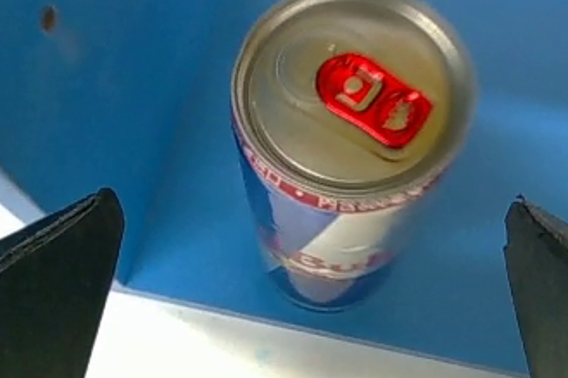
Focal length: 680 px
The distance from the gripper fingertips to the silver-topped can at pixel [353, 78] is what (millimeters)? Estimated at 32 mm.
